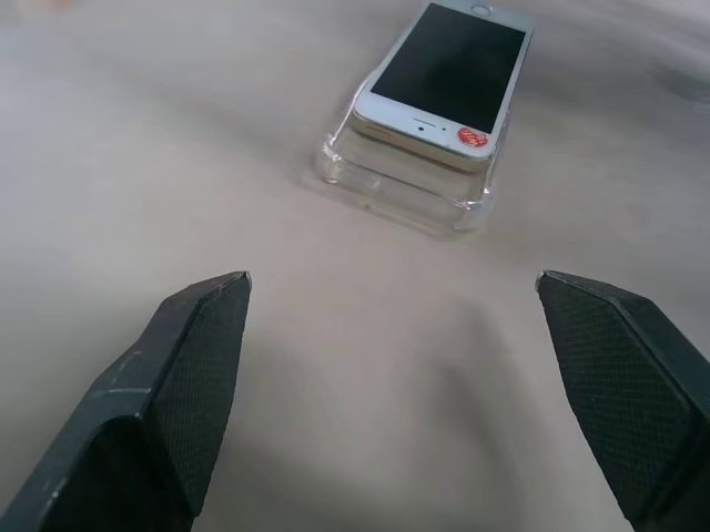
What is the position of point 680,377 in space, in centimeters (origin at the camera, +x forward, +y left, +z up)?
(6.0, -4.5, -1.5)

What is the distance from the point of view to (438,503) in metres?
0.094

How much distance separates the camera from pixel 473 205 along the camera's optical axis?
0.504 ft

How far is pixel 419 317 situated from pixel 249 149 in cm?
8.6

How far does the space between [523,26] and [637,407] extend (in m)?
0.225

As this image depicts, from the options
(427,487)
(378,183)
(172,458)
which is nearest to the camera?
(172,458)

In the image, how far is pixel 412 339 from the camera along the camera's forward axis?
11.9 cm

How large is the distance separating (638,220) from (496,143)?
0.066m

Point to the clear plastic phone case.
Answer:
(404, 198)

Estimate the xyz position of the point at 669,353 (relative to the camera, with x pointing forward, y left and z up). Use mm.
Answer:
(64, -46, -13)

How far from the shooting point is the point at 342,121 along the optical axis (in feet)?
0.577

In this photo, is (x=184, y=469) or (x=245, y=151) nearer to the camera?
(x=184, y=469)

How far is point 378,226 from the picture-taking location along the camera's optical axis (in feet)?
0.483

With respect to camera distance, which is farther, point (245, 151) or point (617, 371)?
point (245, 151)

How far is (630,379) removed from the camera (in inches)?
2.66

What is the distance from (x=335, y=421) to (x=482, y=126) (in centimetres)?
12.0

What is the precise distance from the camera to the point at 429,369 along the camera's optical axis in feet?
0.375

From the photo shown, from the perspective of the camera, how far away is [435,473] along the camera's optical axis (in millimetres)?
98
